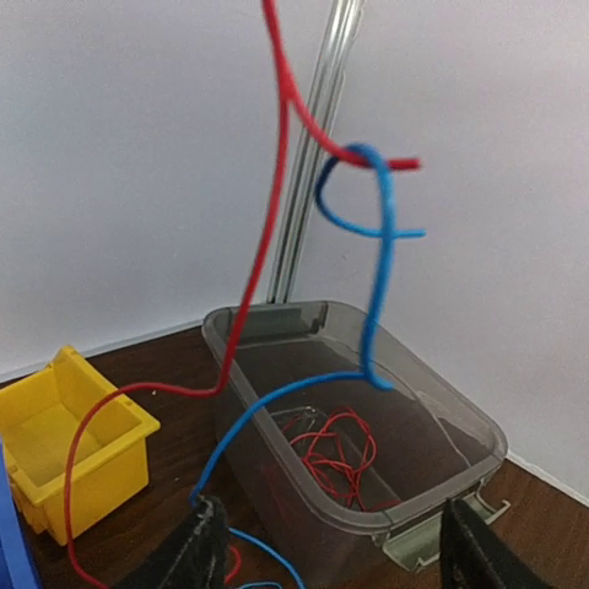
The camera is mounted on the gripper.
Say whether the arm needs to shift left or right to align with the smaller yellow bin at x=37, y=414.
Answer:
Should be left.
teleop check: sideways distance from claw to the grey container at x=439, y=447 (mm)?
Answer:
Just about 91 millimeters right.
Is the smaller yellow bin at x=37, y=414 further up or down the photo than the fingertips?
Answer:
The smaller yellow bin at x=37, y=414 is further up in the photo.
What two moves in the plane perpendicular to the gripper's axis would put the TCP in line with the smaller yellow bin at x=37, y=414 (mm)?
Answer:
Move the gripper 299 millimeters left and 151 millimeters down.
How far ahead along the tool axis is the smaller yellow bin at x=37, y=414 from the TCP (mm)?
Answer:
The smaller yellow bin at x=37, y=414: 196 millimeters.
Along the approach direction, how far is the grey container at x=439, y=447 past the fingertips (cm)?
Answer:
19.0 centimeters along the approach axis.
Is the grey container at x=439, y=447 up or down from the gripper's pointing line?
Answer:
For pointing at the grey container at x=439, y=447, the required vertical shift in the end effector's frame is down.
